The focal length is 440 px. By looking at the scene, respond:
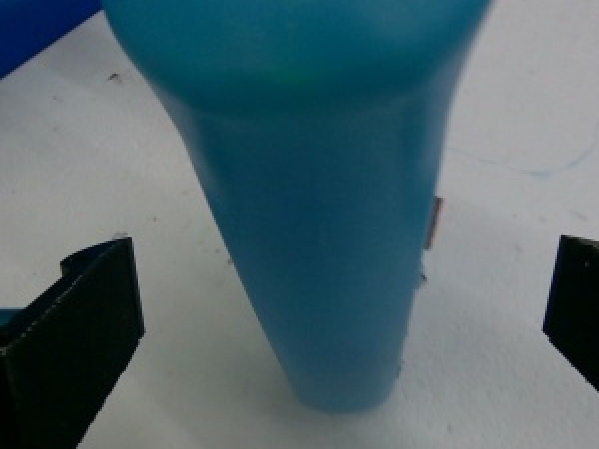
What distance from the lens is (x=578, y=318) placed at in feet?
0.29

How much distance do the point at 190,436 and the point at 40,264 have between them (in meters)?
0.12

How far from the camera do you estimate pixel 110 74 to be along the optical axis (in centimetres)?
31.1

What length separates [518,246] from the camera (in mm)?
201

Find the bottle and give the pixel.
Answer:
[322,210]

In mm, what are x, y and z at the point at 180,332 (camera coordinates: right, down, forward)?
(-53, 48, 194)

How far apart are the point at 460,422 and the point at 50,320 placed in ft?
0.49

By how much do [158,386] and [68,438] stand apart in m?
0.12

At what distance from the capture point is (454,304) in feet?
0.62

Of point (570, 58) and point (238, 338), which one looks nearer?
point (238, 338)

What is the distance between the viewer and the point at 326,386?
13.9 cm

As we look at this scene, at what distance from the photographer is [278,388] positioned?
0.577 feet

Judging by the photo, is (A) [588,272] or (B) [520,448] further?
(B) [520,448]

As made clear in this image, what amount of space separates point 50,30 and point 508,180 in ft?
1.15

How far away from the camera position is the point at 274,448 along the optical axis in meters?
0.16

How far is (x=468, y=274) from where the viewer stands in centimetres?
19.5

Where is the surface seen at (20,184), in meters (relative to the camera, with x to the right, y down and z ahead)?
(-0.169, -0.024, 0.259)

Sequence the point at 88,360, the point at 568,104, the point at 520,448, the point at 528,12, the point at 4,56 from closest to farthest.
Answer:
the point at 88,360 < the point at 520,448 < the point at 568,104 < the point at 528,12 < the point at 4,56
